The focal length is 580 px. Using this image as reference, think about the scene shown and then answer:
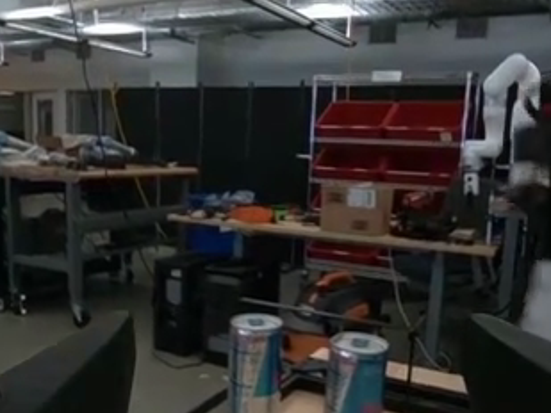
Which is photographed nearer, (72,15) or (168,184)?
(168,184)

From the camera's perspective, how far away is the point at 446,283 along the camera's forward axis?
3.264 meters

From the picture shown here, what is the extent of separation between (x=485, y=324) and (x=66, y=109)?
5572mm

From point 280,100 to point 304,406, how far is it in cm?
410.8

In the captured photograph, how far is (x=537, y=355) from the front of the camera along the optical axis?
0.090m

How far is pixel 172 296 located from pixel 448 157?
6.793 feet

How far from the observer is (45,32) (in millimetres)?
5292

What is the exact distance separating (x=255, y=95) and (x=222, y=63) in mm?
861

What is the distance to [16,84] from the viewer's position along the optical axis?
5420mm

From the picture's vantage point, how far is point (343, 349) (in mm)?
507

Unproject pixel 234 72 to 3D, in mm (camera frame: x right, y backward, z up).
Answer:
(-382, -5415, 1235)

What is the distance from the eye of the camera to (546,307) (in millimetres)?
459

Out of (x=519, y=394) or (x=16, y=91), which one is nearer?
(x=519, y=394)

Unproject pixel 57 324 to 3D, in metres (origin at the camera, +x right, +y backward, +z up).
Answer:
(-1.386, -3.592, -0.755)

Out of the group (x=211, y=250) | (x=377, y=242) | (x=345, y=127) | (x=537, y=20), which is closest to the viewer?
(x=377, y=242)

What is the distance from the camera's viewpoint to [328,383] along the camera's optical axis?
51.7 cm

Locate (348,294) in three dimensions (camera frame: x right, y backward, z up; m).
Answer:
(0.368, -2.914, -0.449)

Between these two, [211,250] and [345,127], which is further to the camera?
[345,127]

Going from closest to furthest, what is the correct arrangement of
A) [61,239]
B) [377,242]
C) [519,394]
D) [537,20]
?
[519,394] < [377,242] < [61,239] < [537,20]

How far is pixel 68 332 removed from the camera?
3490 mm

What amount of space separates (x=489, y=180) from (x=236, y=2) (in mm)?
3222

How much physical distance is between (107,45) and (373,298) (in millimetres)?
3669

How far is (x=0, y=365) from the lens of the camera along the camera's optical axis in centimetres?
292.3
